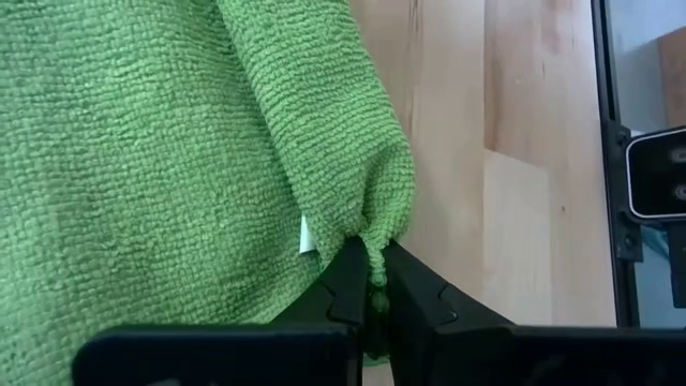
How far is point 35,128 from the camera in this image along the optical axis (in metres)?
0.085

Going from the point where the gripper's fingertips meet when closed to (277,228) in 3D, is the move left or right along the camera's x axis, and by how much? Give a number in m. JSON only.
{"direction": "left", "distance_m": 0.031}

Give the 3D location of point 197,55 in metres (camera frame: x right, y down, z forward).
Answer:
(-0.044, -0.042, 0.103)

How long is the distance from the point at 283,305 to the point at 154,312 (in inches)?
1.33

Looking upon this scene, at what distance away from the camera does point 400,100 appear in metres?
0.135

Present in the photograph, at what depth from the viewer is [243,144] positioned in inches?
4.14

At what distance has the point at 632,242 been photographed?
19.2 cm

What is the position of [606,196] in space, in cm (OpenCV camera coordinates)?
(14.6, 0.0, 19.3)

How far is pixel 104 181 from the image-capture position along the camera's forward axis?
3.54 inches

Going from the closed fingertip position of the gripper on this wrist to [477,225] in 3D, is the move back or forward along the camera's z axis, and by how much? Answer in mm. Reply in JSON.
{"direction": "forward", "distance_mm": 33}

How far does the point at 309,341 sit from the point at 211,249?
0.070 m

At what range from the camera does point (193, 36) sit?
10.3 centimetres

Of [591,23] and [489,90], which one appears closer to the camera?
[489,90]

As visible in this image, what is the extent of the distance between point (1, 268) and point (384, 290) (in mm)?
89

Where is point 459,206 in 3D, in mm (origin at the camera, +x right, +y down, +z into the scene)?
(46, 4, 140)

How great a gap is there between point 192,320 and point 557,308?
15.4cm

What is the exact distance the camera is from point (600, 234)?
0.604 feet

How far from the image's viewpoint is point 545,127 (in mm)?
177

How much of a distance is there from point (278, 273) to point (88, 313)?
0.047 meters

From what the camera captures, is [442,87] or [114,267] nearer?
[114,267]

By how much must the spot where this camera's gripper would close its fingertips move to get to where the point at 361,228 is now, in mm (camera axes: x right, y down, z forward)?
(-5, -9, -4)

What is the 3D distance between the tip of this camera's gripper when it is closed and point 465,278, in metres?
0.046

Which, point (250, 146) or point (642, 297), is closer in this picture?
point (250, 146)

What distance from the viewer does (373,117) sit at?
0.110m

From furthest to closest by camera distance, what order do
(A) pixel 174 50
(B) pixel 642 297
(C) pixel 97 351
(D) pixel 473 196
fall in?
1. (B) pixel 642 297
2. (D) pixel 473 196
3. (A) pixel 174 50
4. (C) pixel 97 351

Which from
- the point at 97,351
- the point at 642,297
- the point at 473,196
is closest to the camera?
the point at 97,351

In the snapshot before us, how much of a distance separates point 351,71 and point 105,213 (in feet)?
0.265
